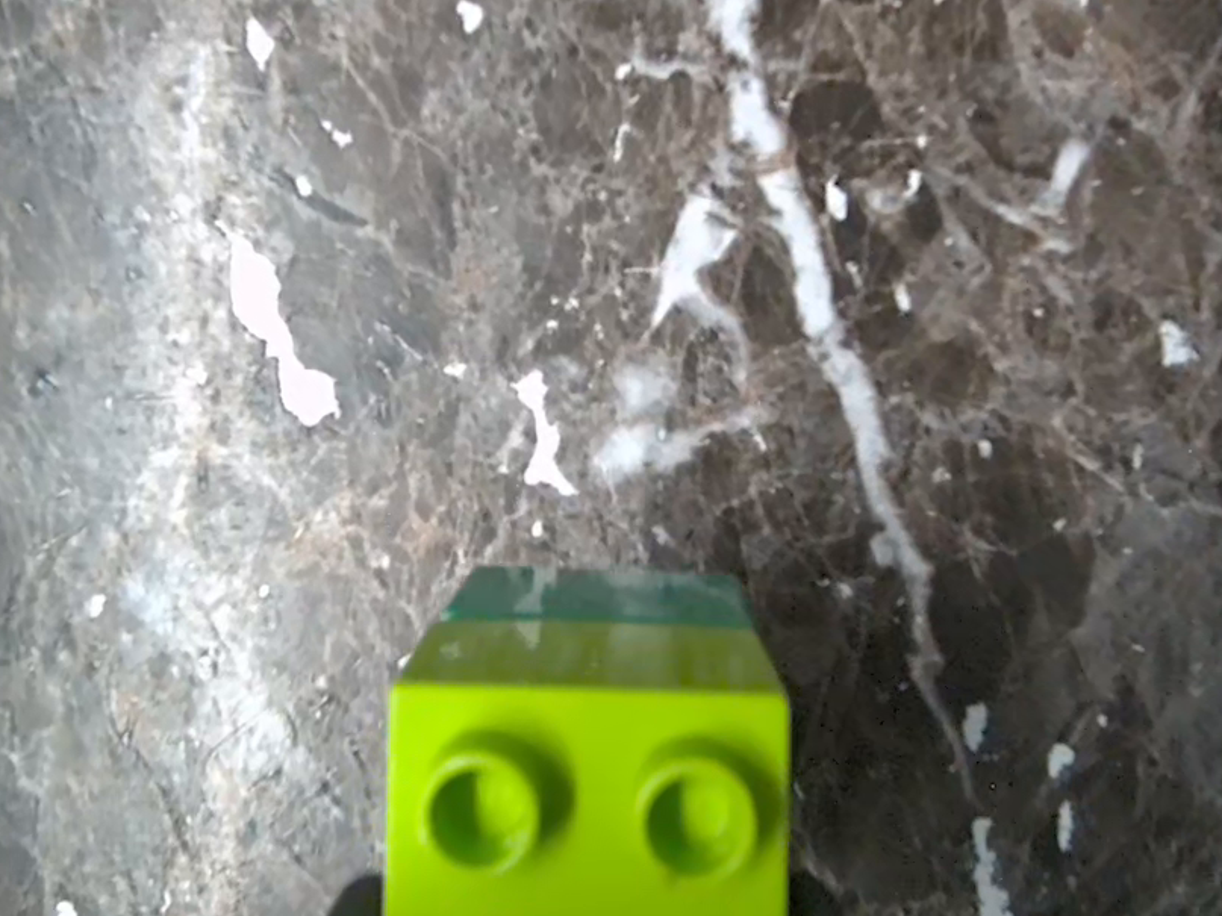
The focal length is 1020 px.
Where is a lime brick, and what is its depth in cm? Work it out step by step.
Position in the image: (589, 703)
Endpoints: (384, 892), (784, 898)
Size in the image = sqrt((784 - 384)**2 + (898 - 892)**2) = 400 px
True size ~ 3.0 cm
Distance = focal length * true size / size in the image = 1020 * 3.0 / 400 = 7.7 cm
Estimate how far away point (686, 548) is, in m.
0.156
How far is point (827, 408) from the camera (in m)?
0.153
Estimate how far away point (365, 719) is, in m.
0.161
